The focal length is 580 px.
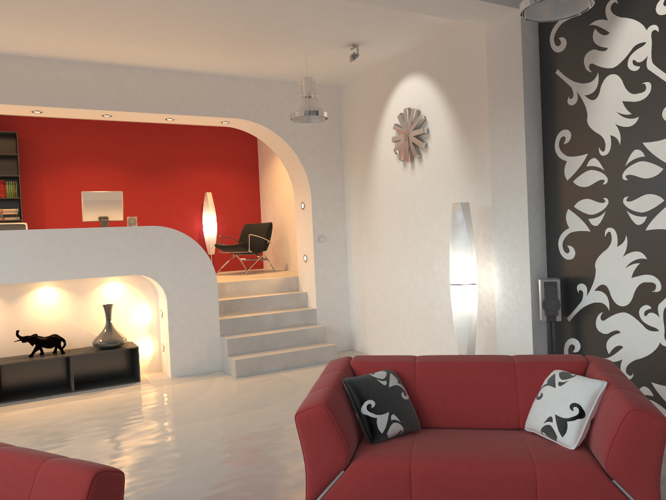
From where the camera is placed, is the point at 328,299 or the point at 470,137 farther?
the point at 328,299

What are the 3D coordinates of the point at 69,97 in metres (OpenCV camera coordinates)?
(-2.77, -1.60, 6.08)

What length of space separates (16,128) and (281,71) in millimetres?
4367

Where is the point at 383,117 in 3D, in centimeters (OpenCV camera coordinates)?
(59, -156, 681)

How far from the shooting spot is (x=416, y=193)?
633 centimetres

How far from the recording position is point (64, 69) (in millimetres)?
6049

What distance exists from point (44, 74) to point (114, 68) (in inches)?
27.6

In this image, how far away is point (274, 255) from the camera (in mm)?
9871

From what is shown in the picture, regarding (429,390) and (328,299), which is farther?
(328,299)

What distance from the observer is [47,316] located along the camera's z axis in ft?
20.9

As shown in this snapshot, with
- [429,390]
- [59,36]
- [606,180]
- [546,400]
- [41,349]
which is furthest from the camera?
[41,349]

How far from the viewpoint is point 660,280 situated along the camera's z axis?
398 cm

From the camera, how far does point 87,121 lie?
894 centimetres

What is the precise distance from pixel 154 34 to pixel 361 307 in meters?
4.00

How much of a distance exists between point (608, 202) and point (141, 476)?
12.6 ft

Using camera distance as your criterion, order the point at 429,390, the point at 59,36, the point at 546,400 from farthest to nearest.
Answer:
the point at 59,36, the point at 429,390, the point at 546,400

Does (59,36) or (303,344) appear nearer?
(59,36)

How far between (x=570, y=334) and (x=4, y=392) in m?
5.69

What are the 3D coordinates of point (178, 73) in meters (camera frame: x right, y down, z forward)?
(-1.77, -2.02, 6.63)

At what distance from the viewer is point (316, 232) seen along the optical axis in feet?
24.6

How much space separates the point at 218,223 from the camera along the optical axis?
994 centimetres

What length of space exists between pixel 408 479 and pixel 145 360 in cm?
480

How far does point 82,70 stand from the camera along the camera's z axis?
242 inches
